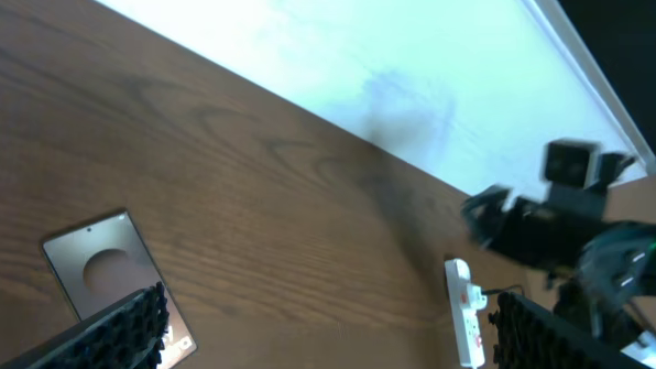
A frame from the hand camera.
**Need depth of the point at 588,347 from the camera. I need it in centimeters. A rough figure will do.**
Roughly 6 centimeters

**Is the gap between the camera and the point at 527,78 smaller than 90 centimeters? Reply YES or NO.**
YES

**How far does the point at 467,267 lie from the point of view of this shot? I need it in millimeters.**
Roughly 766 millimeters

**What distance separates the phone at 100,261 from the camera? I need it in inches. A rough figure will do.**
Roughly 14 inches

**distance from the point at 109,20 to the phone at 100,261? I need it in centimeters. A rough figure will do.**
Roughly 31 centimeters

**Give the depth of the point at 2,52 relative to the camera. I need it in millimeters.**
Roughly 368 millimeters

